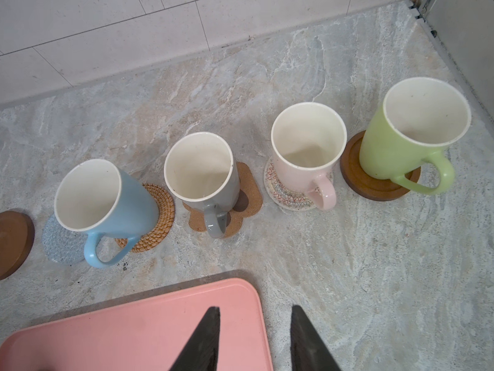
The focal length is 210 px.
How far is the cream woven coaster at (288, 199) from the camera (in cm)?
31.9
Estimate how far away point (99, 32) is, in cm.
39.6
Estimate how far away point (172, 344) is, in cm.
28.2
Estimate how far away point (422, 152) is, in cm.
21.6
